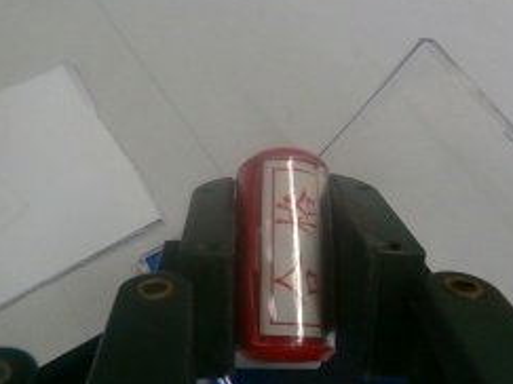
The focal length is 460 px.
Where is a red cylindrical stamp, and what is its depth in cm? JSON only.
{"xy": [286, 334], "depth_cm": 8.4}
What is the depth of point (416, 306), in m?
0.071
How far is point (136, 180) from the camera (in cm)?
22.4
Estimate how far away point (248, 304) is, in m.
0.087
